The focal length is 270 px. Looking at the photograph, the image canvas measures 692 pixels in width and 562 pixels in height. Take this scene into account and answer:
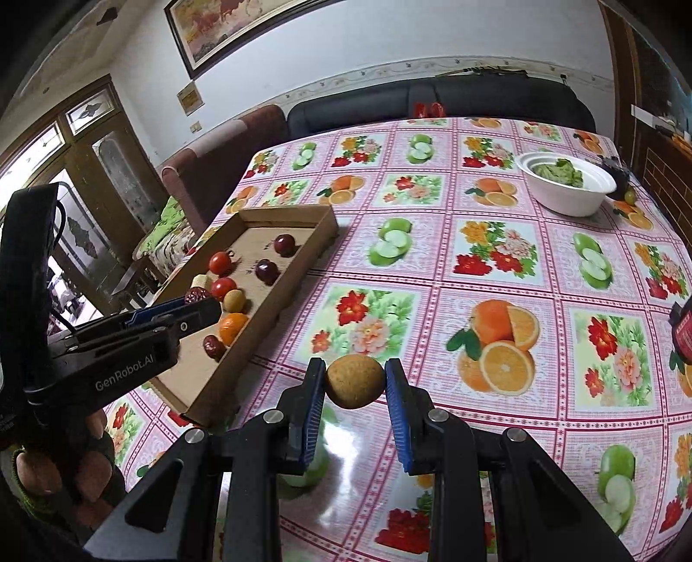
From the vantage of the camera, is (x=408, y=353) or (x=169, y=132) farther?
(x=169, y=132)

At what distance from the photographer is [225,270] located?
0.349 metres

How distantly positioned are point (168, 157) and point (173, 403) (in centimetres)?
335.1

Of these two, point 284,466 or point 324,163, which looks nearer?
point 284,466

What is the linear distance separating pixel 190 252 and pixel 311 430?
51.1 cm

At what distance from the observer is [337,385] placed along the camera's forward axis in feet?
0.360

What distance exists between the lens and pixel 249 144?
1371mm

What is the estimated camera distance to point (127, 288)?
135.3 cm

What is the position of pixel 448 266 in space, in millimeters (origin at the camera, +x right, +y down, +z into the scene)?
(98, -32, 261)

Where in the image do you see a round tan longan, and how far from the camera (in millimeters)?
(355,381), 109 millimeters

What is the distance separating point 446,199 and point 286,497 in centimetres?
38.0

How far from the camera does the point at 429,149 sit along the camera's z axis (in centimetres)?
41.3

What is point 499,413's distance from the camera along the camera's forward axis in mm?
156

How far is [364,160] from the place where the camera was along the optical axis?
44.9cm

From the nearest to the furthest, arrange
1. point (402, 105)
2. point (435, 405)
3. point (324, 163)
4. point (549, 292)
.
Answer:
point (435, 405), point (549, 292), point (324, 163), point (402, 105)

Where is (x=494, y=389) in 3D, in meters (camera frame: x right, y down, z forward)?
(0.105, 0.068, 0.169)

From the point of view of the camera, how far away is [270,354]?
249 mm

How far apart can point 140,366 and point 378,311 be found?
202 millimetres
